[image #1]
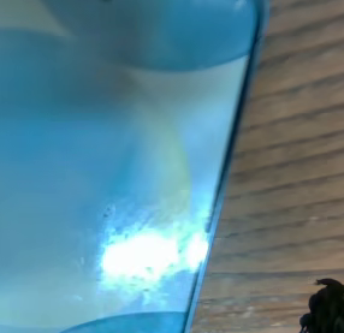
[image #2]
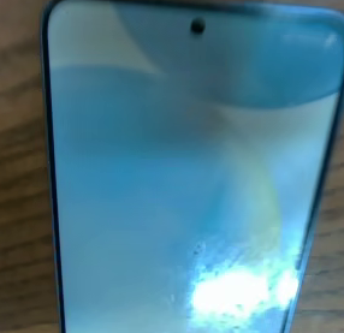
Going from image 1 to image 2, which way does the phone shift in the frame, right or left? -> right
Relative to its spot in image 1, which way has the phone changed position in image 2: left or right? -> right
